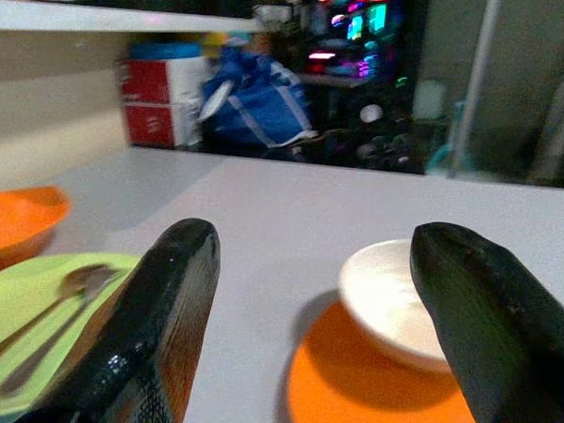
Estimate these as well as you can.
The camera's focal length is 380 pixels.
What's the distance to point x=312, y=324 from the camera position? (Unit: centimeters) 37.9 cm or so.
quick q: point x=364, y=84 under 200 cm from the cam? Yes.
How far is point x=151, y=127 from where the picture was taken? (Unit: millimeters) Estimated at 941 mm.
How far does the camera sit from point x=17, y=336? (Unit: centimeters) Roughly 36.2 cm.
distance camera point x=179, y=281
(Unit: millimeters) The camera is 69 mm from point x=179, y=281.
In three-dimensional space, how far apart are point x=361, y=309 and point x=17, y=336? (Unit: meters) Best guess: 0.325 m.
